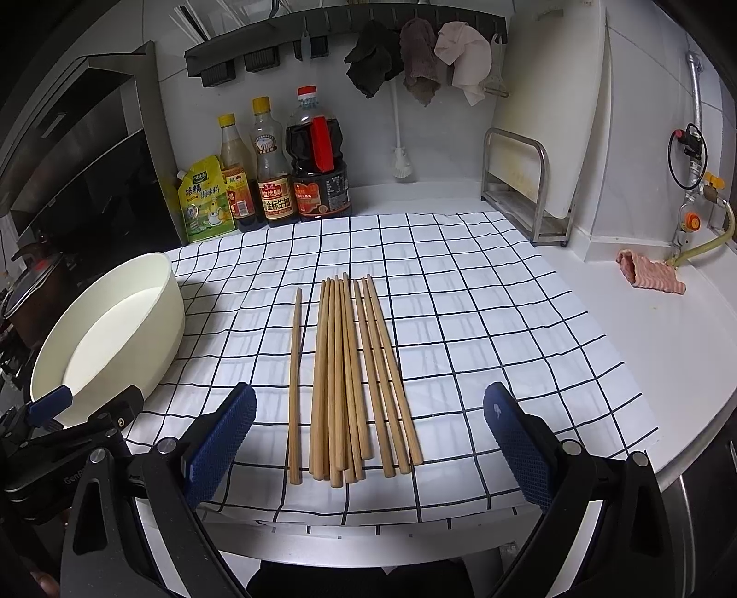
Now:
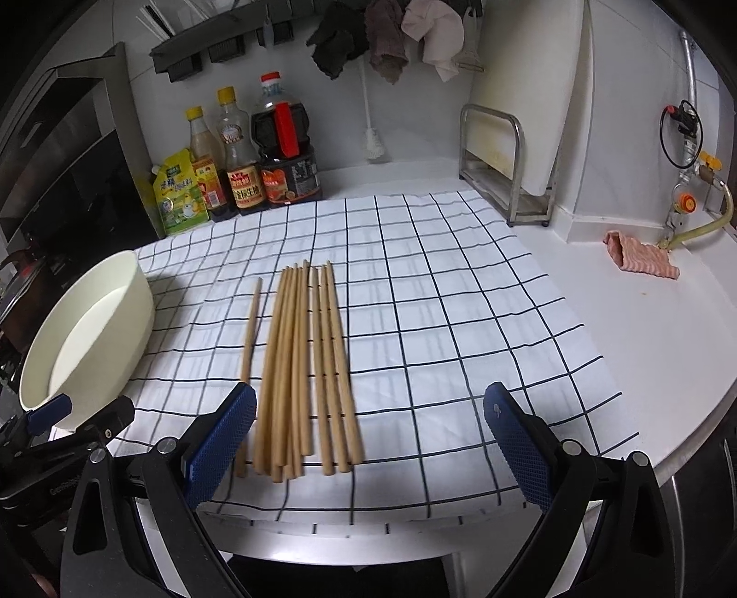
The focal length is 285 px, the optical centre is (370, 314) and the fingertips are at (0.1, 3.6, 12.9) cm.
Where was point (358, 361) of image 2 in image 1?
[409, 369]
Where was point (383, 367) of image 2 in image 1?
[432, 374]
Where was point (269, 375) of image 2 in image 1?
[321, 382]
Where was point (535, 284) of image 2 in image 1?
[561, 300]
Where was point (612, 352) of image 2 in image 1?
[630, 359]
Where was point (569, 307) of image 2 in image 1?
[592, 320]
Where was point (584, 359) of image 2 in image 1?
[608, 366]
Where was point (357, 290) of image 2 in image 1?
[400, 303]
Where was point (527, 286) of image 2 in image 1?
[554, 302]
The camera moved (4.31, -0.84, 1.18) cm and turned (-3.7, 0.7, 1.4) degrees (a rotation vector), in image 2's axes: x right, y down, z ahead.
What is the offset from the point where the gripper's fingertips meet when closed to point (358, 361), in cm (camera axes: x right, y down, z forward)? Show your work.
In image 1: (409, 369)
Lens distortion: small
With the camera's turn undone = (409, 369) rotated by (3.7, -0.7, -1.4) degrees = (406, 349)
Disparity in x = 406 - 358 = 48 px
Pixels from centre = 406 - 370 = 36 px
Depth = (focal length × move right - pixels from centre × move ahead) / disparity = (285 × 4.31 - 36 × 1.18) / 48 = (1228.35 - 42.48) / 48 = 1185.87 / 48 = 24.7 cm
Right of the camera = (x - centre x) × depth / focal length = (358 - 370) × 24.7 / 285 = -1.0 cm
Down from the camera = (y - centre y) × depth / focal length = (361 - 314) × 24.7 / 285 = 4.1 cm
From the fingertips = (right, down, depth) - fingertips = (-1.0, 4.1, 24.7) - (0.1, 3.6, 12.9) = (-1.1, 0.5, 11.8) cm
Would the fingertips close on that exact spot? no
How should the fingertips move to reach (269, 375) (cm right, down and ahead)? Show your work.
In image 1: (321, 382)
Lens distortion: too large to triangulate
Depth ≈ 23.4 cm
Right of the camera ≈ -8.8 cm
Down from the camera ≈ 5.3 cm
From the fingertips = (right, down, depth) - fingertips = (-8.8, 5.3, 23.4) - (0.1, 3.6, 12.9) = (-8.9, 1.7, 10.5) cm
Would the fingertips close on that exact spot? no
